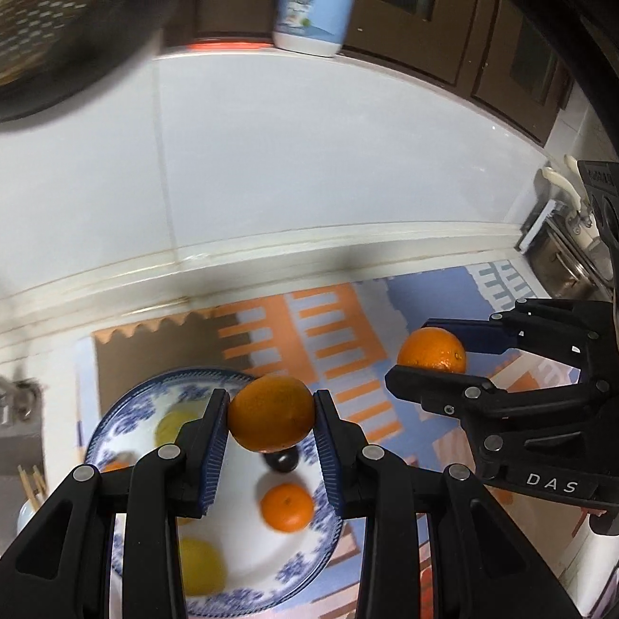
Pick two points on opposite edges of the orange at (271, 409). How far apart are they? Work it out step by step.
Actual span ≈ 3.0 cm
Edges: (271, 374), (271, 452)
Apparent span = 452 - 374 = 78 px
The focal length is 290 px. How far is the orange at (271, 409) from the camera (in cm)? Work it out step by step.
Depth = focal length · actual span / apparent span = 290 · 3.0 / 78 = 11.2 cm
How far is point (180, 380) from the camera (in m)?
0.245
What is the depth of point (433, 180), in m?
0.294
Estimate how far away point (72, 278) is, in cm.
24.5
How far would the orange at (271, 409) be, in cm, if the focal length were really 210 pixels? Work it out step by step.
Depth = focal length · actual span / apparent span = 210 · 3.0 / 78 = 8.1 cm
